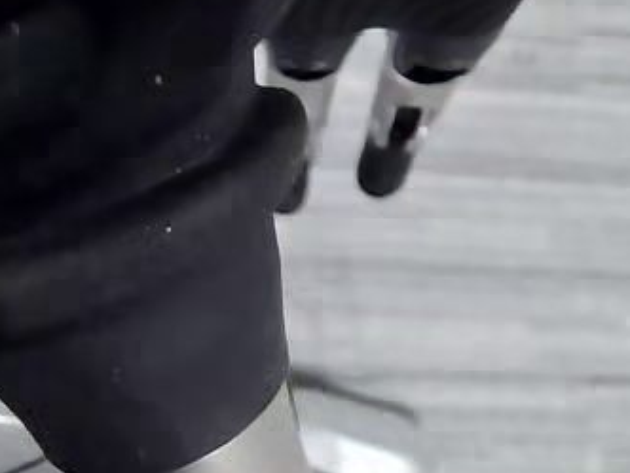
What depth does the camera see pixel (55,352) at? I need it in centimetres. Leave out the unit.

10.1

Taking pixel (232,213) as the reference, how far behind it is pixel (289,462) in depth? I need it in centimetres. Leave out the unit.

4.1

the camera and pixel (338,14) less than 5 centimetres apart? True or false?

false

Distance, pixel (289,462) to pixel (205,415)? I need it in centimetres. Leave out the unit.

3.4

For this image, is the camera closer to pixel (194,95) or not, when compared with pixel (205,415)? True or false?

true

What's the z-distance of pixel (50,111) from the camera? I need it in centimetres. Leave out the unit.

8.4

